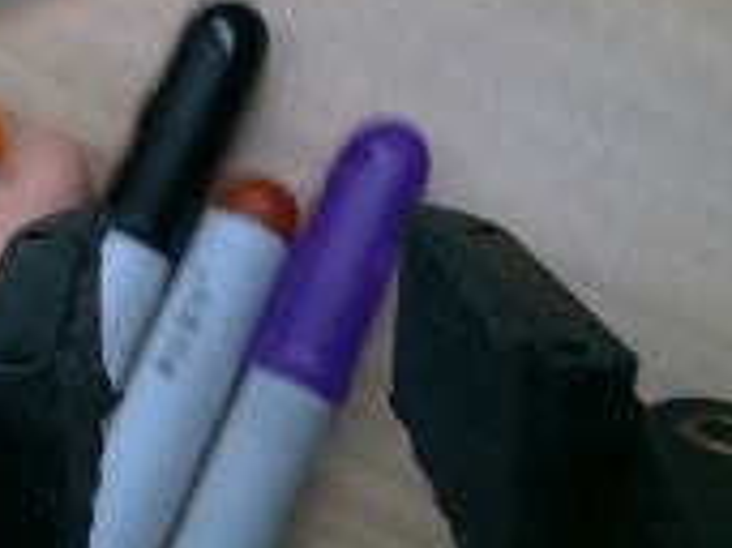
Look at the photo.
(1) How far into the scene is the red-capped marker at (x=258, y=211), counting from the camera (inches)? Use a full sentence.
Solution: The camera is separated from the red-capped marker at (x=258, y=211) by 6.0 inches.
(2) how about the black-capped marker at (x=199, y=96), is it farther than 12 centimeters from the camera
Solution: Yes
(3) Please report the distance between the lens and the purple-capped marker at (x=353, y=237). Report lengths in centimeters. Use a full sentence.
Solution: From where the picture was taken, the purple-capped marker at (x=353, y=237) is about 15.2 centimeters away.
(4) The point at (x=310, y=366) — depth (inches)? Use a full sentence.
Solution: In camera coordinates, the point at (x=310, y=366) has a depth of 5.8 inches.
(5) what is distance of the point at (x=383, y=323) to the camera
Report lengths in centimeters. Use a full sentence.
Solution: The distance from the camera to the point at (x=383, y=323) is 16.6 centimeters.
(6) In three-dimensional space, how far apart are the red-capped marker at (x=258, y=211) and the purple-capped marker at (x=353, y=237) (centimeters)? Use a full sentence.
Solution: A straight line from the red-capped marker at (x=258, y=211) to the purple-capped marker at (x=353, y=237) would be 1.6 centimeters long.
